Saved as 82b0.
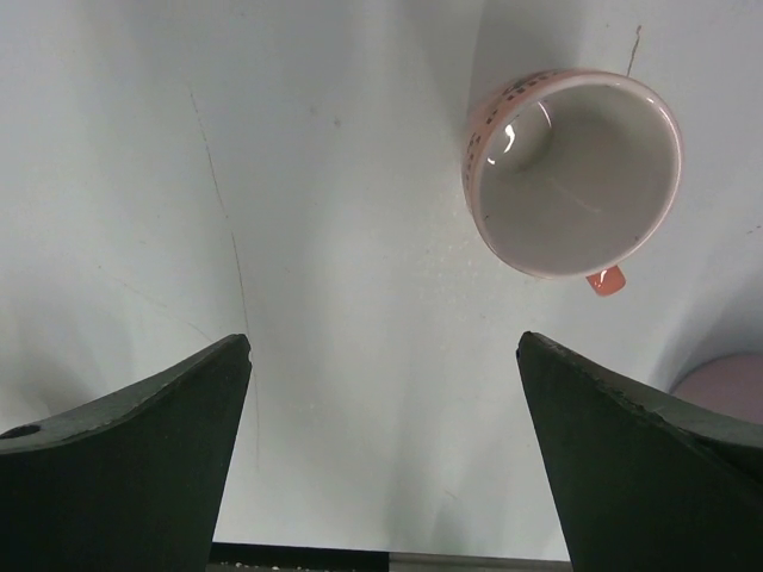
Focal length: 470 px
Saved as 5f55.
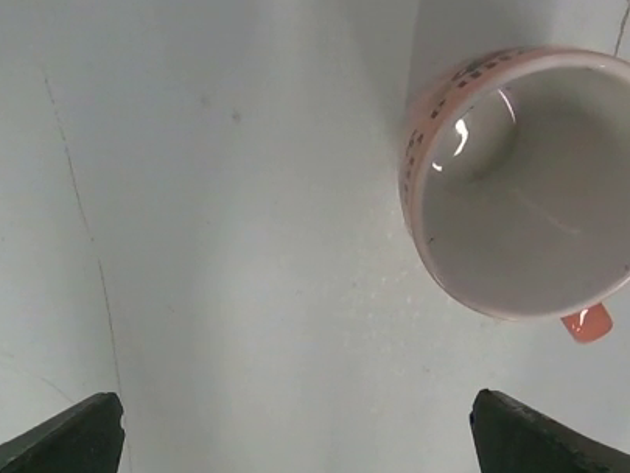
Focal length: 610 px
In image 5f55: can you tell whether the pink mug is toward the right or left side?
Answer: right
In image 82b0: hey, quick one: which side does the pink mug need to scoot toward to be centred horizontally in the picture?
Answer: left
